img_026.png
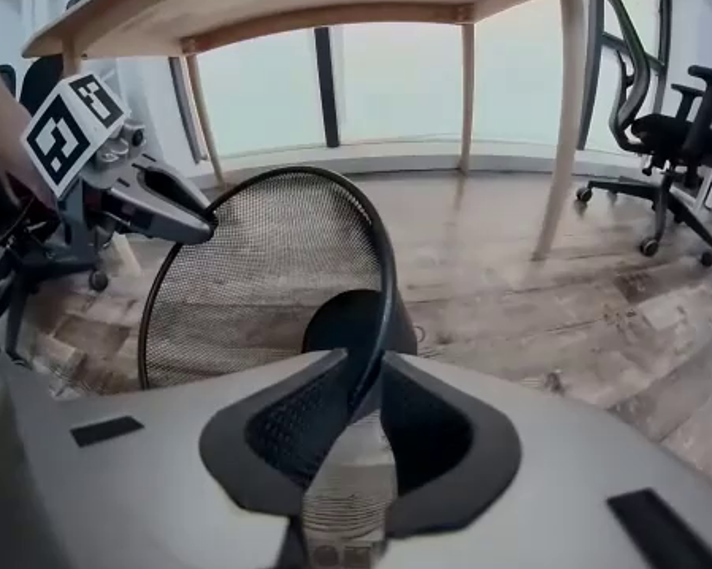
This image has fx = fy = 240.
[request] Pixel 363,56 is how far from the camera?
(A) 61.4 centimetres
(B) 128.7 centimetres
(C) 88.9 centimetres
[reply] C
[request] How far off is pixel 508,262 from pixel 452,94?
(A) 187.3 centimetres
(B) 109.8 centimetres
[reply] B
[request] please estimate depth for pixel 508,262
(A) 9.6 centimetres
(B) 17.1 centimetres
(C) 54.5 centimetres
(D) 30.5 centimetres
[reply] C
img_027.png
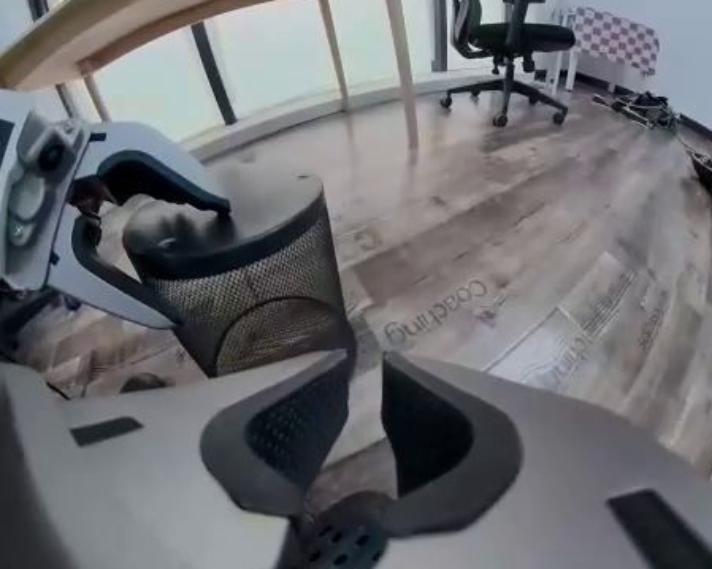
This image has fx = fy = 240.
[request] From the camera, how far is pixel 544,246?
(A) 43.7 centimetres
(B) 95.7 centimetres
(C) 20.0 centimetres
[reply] A
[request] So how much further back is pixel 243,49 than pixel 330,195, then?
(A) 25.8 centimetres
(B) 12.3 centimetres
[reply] A
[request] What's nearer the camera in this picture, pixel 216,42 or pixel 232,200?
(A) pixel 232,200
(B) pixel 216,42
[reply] A
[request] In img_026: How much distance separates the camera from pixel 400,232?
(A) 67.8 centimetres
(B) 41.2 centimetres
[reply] A
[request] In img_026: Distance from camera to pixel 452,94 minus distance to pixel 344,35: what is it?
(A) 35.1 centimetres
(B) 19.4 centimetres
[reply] B
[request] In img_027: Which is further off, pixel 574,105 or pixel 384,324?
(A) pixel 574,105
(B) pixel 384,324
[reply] A
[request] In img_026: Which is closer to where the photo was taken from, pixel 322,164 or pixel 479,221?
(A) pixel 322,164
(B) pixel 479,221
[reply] B
